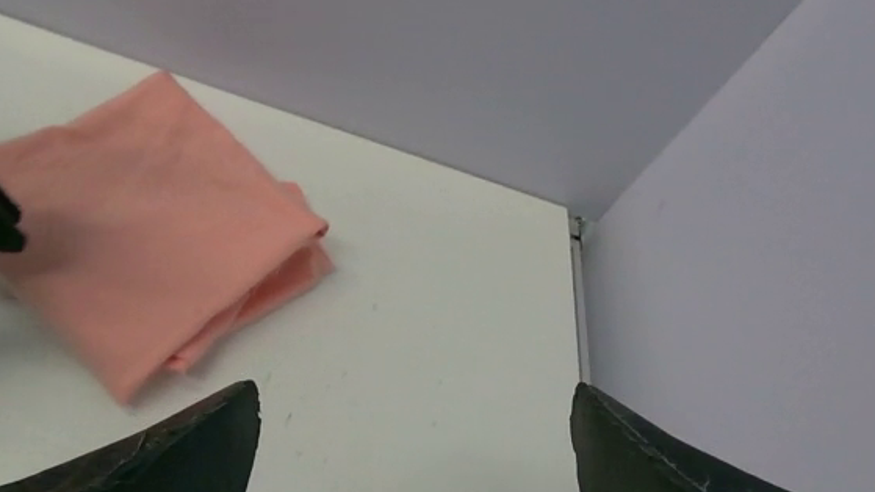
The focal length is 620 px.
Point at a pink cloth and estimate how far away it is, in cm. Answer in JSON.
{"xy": [166, 238], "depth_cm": 48.0}
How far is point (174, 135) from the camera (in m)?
0.525
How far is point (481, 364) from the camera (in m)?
0.565
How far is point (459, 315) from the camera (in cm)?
58.2
